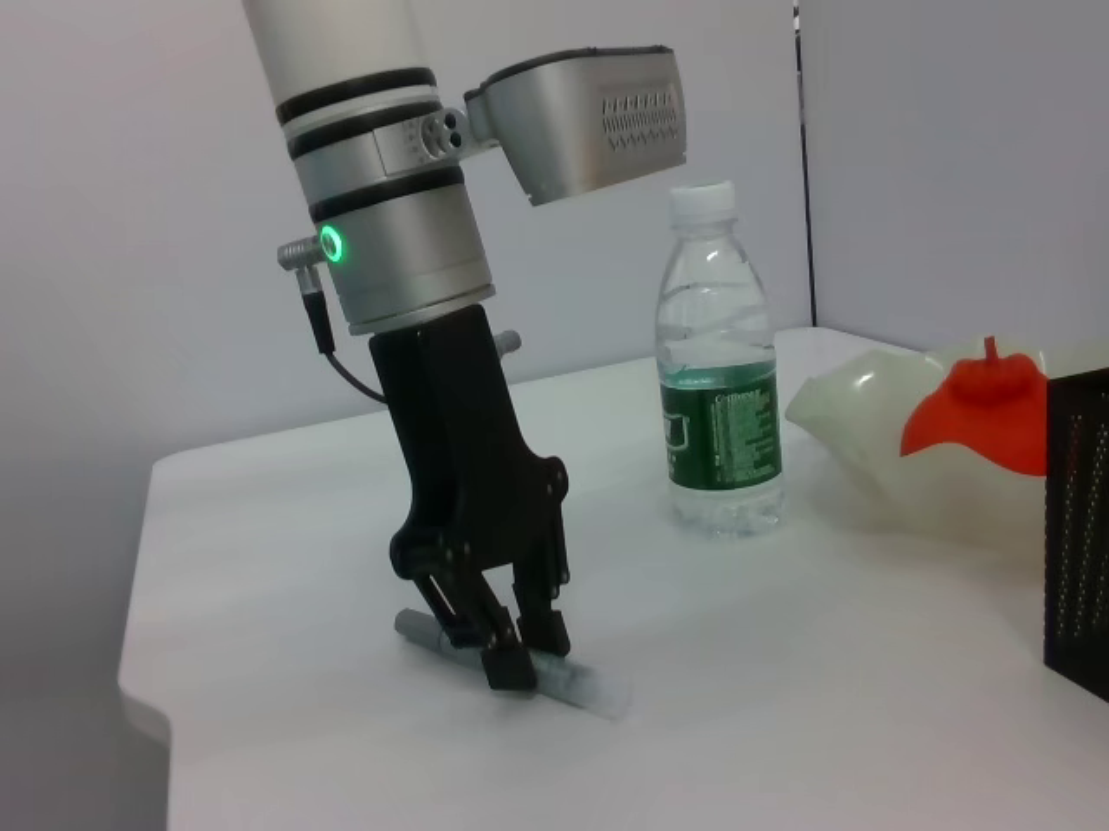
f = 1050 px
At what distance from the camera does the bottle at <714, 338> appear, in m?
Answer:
The depth is 0.510 metres.
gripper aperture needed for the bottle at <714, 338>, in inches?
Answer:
I'd put it at 2.2 inches.
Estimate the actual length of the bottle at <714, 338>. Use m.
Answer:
Around 0.175 metres long.
